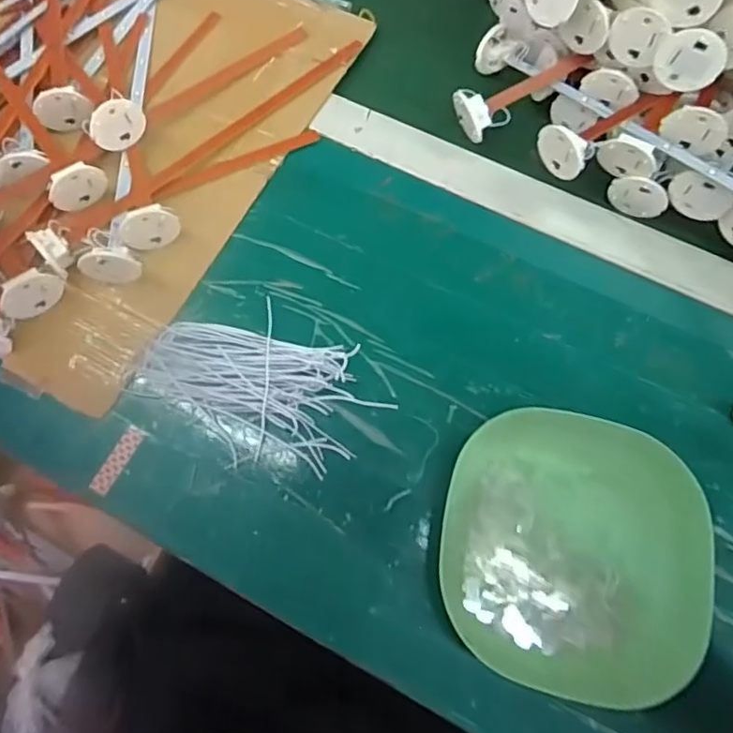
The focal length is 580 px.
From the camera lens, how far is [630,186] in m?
0.410

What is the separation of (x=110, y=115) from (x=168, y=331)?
155 mm

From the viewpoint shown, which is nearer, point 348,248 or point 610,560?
point 610,560

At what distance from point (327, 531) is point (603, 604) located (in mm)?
162

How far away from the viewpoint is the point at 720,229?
401 millimetres

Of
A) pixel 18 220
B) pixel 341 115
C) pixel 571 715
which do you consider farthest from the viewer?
pixel 341 115

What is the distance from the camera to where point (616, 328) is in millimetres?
396

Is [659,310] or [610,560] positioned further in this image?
[659,310]

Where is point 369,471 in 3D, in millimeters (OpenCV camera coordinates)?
(1, 63, 366)

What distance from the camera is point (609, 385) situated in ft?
1.269

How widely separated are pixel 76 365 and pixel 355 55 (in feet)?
1.042

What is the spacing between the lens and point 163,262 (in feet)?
1.289

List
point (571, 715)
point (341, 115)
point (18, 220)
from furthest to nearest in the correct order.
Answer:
point (341, 115), point (18, 220), point (571, 715)

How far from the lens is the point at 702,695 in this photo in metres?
0.347

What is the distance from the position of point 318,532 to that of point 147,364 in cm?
15.4

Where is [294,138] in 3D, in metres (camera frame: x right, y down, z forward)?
(-0.055, -0.174, 0.421)

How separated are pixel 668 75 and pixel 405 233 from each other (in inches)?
7.75

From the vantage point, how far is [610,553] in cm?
35.5

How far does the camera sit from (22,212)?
0.385 meters

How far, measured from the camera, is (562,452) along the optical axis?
1.207 feet

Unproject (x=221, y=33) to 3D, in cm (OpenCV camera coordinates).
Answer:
(-12.0, -27.6, 44.7)

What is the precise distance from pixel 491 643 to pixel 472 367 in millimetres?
159
